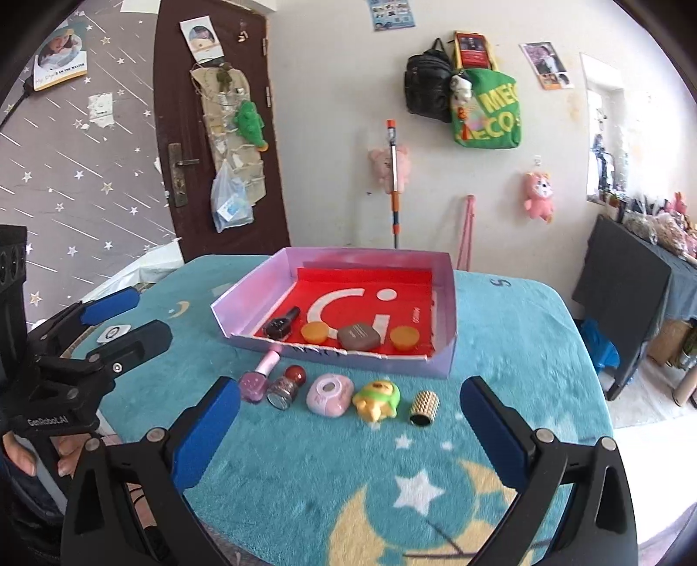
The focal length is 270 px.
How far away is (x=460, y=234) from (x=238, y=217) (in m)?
1.075

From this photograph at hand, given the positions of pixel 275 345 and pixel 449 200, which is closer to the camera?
pixel 275 345

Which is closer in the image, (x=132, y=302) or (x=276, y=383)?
(x=132, y=302)

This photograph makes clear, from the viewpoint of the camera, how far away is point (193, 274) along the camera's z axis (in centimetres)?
63.3

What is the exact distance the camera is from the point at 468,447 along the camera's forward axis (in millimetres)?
206

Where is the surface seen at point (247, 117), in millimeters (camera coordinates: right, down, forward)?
(-454, -826, 920)

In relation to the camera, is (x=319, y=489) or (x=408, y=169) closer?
(x=319, y=489)

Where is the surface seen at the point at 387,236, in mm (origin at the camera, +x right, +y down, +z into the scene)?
(209, -362, 1427)

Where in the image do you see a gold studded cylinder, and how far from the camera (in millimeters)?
(424,407), 230 millimeters

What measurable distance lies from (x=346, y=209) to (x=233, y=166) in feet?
2.167

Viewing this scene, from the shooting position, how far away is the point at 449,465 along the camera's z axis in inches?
7.67

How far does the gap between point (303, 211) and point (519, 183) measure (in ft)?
3.973

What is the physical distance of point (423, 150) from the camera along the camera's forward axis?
1.113m

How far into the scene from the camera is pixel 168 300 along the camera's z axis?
520mm

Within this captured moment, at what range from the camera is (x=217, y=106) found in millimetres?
818

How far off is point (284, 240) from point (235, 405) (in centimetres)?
158.3

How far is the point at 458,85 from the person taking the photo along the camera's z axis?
72.5cm

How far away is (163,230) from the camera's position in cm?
72.4
